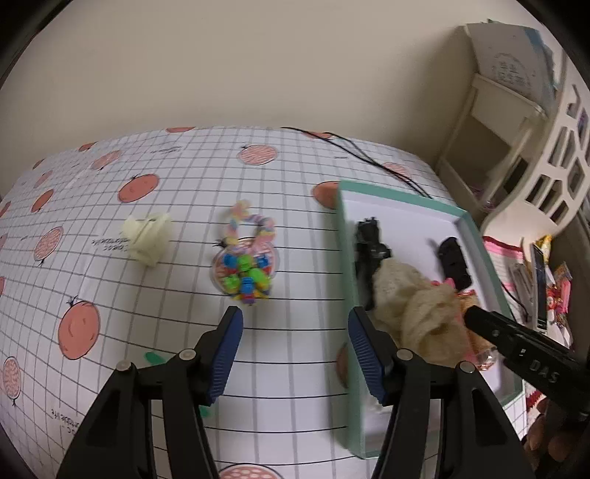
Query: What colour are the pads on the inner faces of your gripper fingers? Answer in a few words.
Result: Dark blue
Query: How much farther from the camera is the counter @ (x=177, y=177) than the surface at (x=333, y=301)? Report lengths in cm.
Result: 8.0 centimeters
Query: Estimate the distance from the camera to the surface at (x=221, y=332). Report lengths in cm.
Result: 8.9 centimeters
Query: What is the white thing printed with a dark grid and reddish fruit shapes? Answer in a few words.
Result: A tablecloth
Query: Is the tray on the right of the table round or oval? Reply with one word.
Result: Rectangular
